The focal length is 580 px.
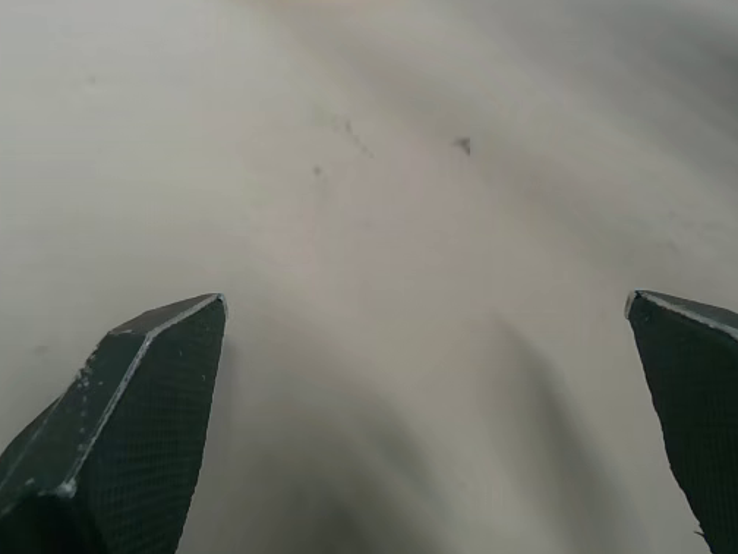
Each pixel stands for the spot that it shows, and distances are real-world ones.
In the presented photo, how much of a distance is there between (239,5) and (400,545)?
0.206m

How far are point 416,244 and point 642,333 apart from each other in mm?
67

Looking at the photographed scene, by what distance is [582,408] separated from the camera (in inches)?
4.81

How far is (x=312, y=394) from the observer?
0.117 metres

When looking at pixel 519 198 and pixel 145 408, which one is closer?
pixel 145 408

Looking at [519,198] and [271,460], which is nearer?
[271,460]

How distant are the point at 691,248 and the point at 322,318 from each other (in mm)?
109

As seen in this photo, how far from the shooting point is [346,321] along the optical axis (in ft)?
0.427

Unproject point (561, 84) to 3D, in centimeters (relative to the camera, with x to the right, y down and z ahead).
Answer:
(7.3, -7.3, 21.7)

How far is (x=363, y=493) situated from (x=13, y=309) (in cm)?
8.2

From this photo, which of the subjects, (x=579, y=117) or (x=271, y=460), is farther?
(x=579, y=117)

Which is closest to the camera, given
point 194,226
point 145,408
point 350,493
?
point 145,408

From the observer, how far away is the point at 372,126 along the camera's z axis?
0.597ft

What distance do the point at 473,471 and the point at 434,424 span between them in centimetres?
1.2

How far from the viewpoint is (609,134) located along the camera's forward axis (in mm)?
198

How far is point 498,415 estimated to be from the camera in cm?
11.9

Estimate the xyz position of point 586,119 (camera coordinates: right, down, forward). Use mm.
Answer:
(77, -56, 203)

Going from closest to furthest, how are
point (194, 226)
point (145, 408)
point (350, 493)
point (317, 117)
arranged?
point (145, 408) < point (350, 493) < point (194, 226) < point (317, 117)

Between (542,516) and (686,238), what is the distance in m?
0.102

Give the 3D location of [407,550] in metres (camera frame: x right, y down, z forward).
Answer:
(0.007, 0.048, 0.100)

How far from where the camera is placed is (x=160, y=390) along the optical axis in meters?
0.075

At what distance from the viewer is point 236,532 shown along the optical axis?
9.5 cm

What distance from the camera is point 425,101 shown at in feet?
0.644
